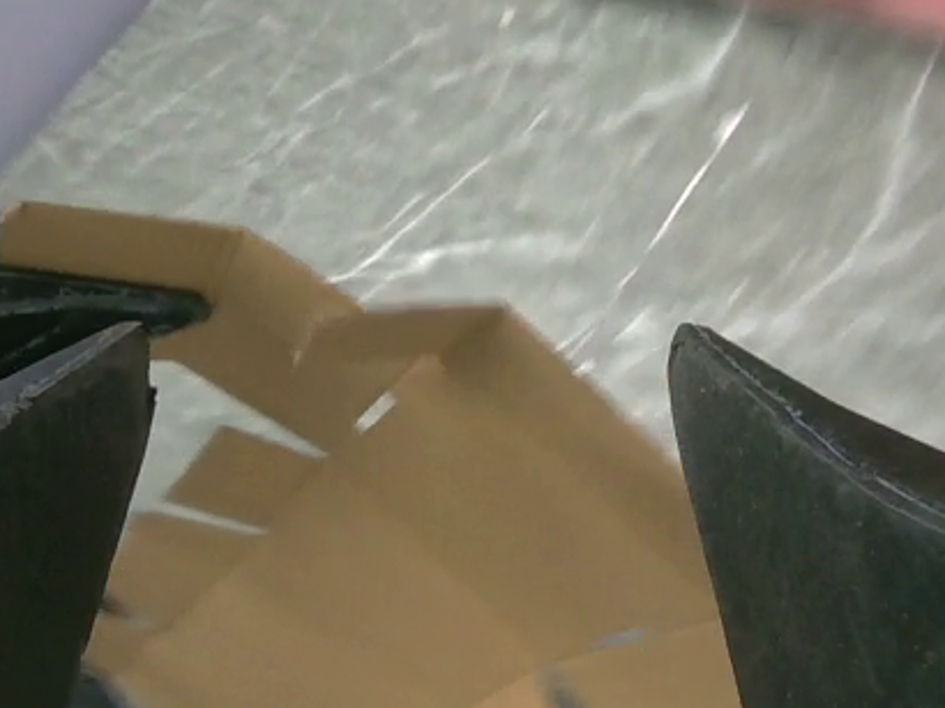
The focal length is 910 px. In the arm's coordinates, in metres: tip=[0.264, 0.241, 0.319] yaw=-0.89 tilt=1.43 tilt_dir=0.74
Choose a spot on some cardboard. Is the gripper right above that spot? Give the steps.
Cardboard: at (485, 540)
Where the gripper would land: (729, 613)
Offset right in the image: about -0.064 m
Offset up in the image: about 0.013 m
Image right, in the arm's axes = (cos(yaw), sin(yaw)) = (cos(-0.89), sin(-0.89)) = (0.629, -0.777)
Image up, in the arm's axes = (-sin(yaw), cos(yaw)) = (0.777, 0.629)
Move = offset right * image right + offset up * image up = -0.064 * (0.629, -0.777) + 0.013 * (0.777, 0.629) = (-0.030, 0.058) m
New position = tip + move = (0.264, 0.241) + (-0.030, 0.058) = (0.234, 0.299) m
Distance to move = sqrt((-0.030)^2 + 0.058^2) = 0.065 m
Lined up (within 0.02 m)? 0.065 >= 0.02, so no
